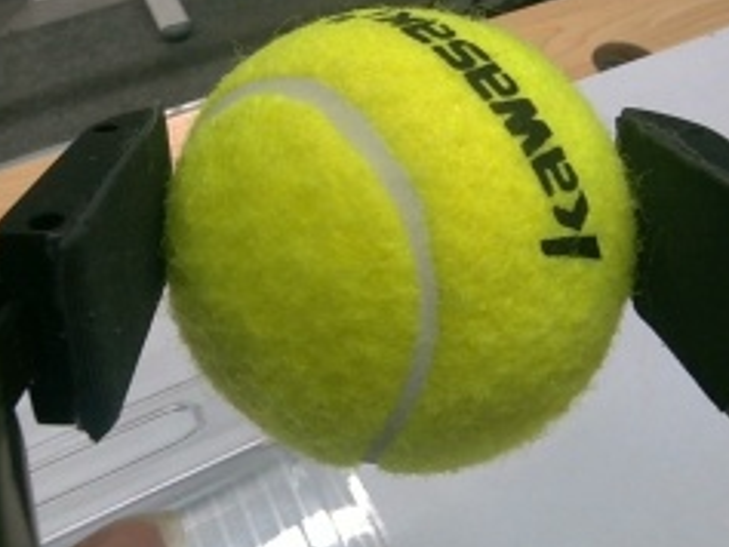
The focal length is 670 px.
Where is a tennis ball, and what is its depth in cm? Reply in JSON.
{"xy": [398, 207], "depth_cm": 6.3}
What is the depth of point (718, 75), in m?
0.442
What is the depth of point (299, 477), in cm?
27.0
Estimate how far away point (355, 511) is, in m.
0.262
